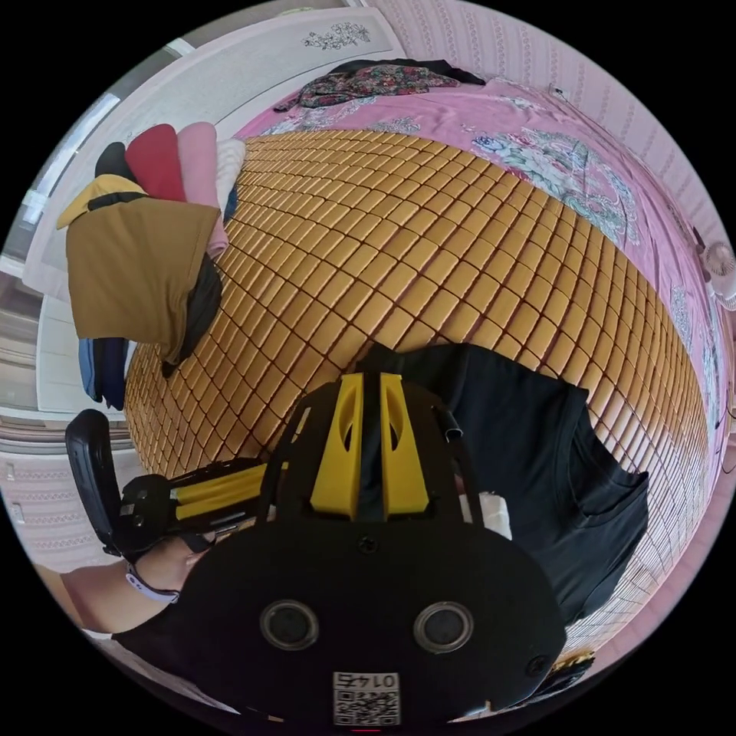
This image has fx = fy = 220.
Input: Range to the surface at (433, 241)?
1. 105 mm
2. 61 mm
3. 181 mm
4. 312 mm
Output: 3
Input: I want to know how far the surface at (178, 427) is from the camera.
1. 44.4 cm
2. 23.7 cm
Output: 2
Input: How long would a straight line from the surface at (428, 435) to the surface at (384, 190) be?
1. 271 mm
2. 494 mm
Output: 1
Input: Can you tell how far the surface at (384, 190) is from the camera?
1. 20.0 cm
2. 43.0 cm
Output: 1
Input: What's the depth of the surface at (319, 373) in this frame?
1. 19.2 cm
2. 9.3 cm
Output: 1
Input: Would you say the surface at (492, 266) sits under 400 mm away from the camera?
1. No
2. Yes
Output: 2
